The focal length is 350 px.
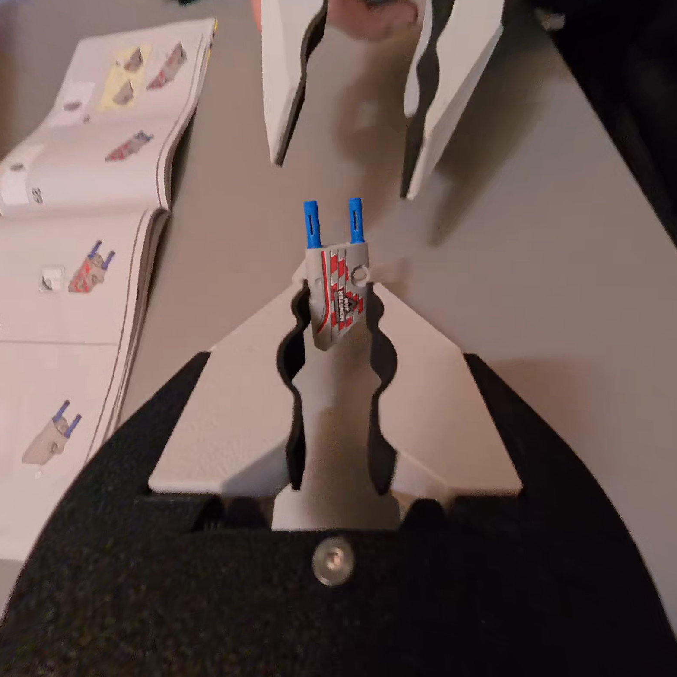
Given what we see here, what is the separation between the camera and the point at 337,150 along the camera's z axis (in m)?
0.22

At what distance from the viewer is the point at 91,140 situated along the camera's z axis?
0.785 ft

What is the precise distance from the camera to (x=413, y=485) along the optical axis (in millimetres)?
69

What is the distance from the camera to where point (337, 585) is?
5.0 centimetres

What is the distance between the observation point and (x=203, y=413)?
78 millimetres

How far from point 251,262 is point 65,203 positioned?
5.56 inches

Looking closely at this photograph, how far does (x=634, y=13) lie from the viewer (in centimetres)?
20.2

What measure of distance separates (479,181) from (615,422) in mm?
139

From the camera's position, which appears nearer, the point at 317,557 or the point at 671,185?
the point at 317,557

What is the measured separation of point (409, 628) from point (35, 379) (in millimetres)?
235

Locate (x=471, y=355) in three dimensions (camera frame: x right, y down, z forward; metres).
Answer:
(0.036, 0.004, 0.096)

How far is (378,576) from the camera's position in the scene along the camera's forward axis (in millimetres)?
50

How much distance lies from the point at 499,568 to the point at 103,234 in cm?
24.5

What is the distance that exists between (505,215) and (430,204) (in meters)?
0.04

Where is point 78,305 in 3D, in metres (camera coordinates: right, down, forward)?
(-0.151, -0.020, 0.201)

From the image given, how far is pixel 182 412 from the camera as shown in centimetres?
7.8

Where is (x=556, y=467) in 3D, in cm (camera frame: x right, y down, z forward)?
(4.2, 2.5, 6.9)

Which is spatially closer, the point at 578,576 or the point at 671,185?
the point at 578,576

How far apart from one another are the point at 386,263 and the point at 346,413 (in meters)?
0.08

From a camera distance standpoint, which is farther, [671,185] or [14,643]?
[671,185]

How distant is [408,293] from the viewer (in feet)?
0.60
